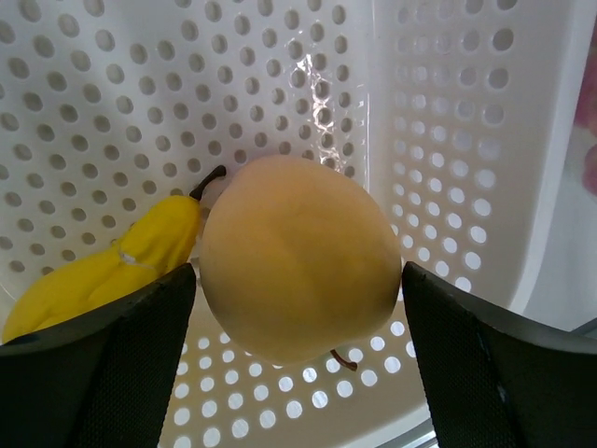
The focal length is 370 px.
For this image, is the round orange-yellow fruit at x=293, y=253 less than 20 centimeters away from the camera? Answer: Yes
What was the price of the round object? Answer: The photo cannot show this.
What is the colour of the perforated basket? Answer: White.
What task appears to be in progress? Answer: The gripper appears to be picking up or putting down a round object in a perforated basket.
